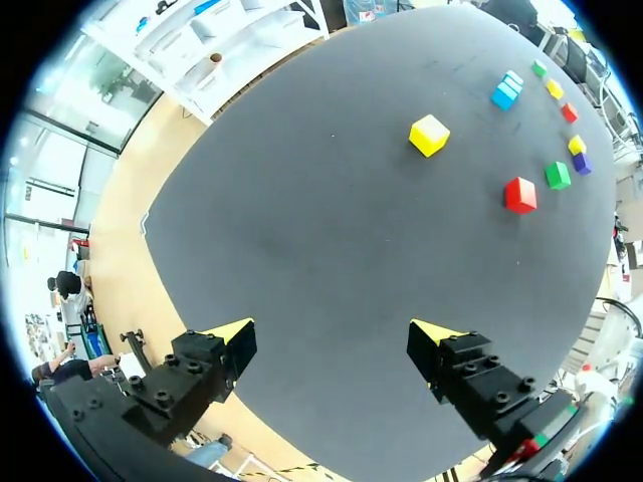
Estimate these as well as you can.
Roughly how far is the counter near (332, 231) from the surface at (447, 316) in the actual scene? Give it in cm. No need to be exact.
About 15cm, straight-line.
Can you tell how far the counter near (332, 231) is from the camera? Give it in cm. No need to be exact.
Estimated at 21cm.
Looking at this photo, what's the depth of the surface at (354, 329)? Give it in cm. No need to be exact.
Maybe 20cm.
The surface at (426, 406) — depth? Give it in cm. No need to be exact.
The depth is 17cm.
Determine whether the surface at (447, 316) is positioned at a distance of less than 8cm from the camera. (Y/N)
N.
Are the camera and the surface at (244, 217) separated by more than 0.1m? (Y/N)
Y.
